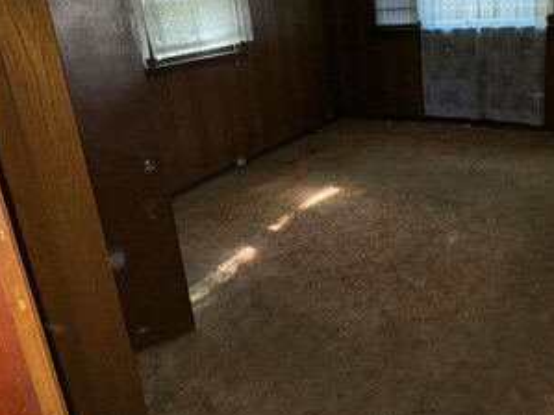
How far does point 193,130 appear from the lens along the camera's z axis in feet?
13.7

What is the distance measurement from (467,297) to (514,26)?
294 cm

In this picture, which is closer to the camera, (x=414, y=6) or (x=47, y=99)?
(x=47, y=99)

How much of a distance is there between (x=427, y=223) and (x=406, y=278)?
0.61 metres

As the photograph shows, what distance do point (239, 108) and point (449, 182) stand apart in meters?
2.11

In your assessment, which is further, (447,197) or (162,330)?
(447,197)

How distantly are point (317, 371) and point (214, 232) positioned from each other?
5.05 feet

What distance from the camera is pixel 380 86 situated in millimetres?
5140

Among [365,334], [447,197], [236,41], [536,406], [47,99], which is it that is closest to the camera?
[47,99]

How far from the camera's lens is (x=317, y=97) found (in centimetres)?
525

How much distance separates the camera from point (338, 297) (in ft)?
8.15

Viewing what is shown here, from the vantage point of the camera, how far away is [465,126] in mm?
4568

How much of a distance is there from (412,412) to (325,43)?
426cm

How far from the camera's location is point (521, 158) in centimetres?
361

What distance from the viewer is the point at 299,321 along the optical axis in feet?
7.85

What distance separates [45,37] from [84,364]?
960mm

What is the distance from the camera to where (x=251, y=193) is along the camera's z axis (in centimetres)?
393

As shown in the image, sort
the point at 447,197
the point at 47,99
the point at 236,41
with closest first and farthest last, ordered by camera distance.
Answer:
1. the point at 47,99
2. the point at 447,197
3. the point at 236,41

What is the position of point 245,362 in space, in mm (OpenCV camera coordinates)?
(-92, 631, 2250)

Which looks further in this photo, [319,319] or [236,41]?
[236,41]

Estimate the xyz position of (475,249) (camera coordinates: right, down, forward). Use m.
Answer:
(1.15, 0.25, 2.58)

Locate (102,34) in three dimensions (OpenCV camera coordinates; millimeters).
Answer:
(-621, -657, 1841)

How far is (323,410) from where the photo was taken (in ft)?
6.30
